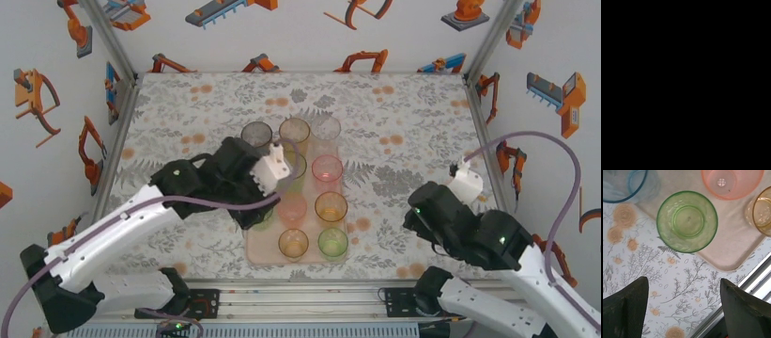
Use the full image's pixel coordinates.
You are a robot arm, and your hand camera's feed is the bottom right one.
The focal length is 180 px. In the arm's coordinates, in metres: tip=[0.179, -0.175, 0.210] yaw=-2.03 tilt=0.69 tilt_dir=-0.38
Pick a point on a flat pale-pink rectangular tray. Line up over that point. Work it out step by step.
Flat pale-pink rectangular tray: pixel (730, 239)
Going straight down, the gripper lands at: (691, 248)
Error right in the picture ≈ 0.073 m
Error up in the picture ≈ 0.018 m
Picture right, in the arm's axes = (cos(yaw), sin(yaw)) = (cos(-2.03), sin(-2.03)) = (-0.443, -0.896)
Picture up, in the arm's axes = (-sin(yaw), cos(yaw)) = (0.896, -0.443)
Move = error right × picture right + error up × picture up = 0.073 × (-0.443, -0.896) + 0.018 × (0.896, -0.443) = (-0.016, -0.073) m
Target = tip + move = (0.179, -0.175) + (-0.016, -0.073) = (0.163, -0.248) m
Distance to move = √((-0.016)² + (-0.073)²) = 0.075 m
Lined up before moving (within 0.02 m)? 0.075 ≥ 0.02, so no
